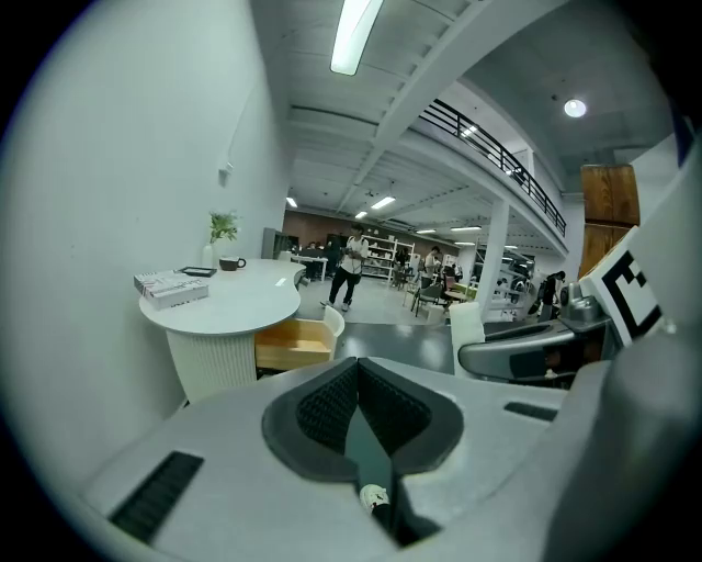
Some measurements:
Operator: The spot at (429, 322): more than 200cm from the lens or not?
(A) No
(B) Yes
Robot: (B) Yes
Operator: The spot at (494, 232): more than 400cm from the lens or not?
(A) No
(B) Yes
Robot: (A) No
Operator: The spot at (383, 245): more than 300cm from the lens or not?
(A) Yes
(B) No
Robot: (A) Yes
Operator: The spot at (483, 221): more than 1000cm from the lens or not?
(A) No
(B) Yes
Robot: (A) No
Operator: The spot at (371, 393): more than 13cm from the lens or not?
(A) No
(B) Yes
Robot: (A) No
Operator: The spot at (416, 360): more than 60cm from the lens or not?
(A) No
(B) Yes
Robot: (B) Yes
